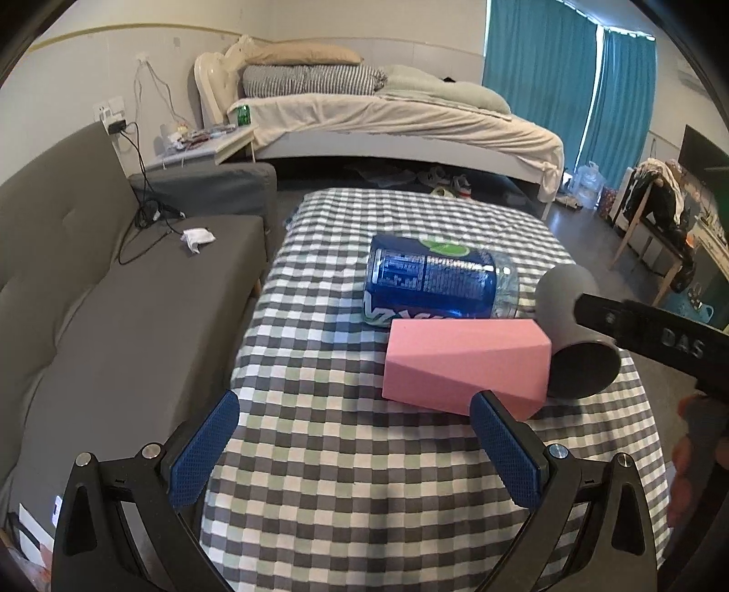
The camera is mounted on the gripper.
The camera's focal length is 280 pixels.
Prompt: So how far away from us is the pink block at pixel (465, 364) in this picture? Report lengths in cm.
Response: 14.1 cm.

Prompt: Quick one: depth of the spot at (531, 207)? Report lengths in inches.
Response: 61.6 in.

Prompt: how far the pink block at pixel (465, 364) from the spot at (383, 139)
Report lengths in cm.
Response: 146.3 cm.

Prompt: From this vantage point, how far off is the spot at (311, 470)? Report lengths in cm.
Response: 14.7 cm.

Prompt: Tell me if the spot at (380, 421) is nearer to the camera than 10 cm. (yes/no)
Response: No.

